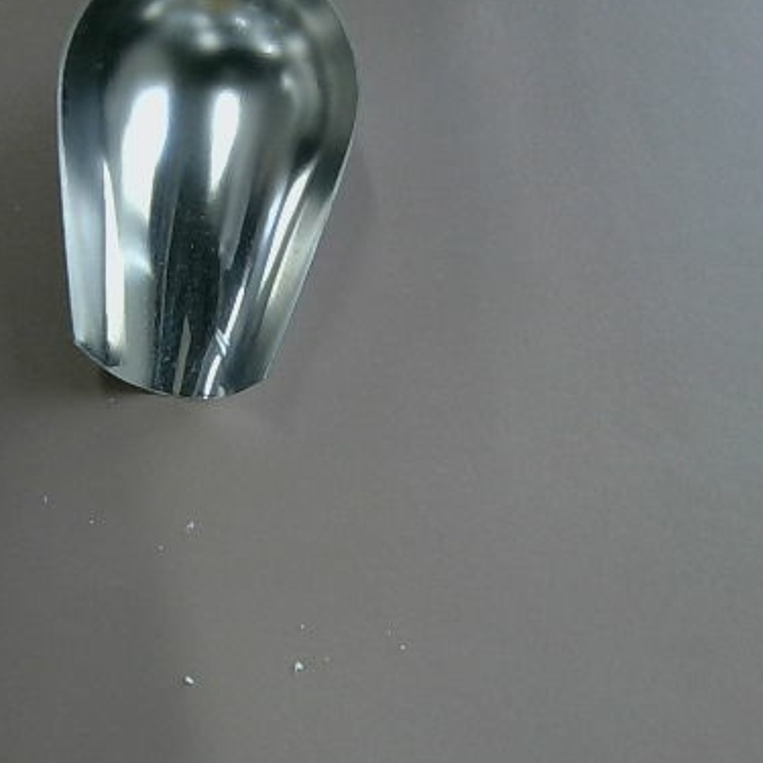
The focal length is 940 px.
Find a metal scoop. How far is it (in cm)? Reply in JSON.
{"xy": [210, 74], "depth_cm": 31.4}
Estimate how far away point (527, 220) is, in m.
0.336
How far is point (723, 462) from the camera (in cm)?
33.3
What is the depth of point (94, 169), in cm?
30.9
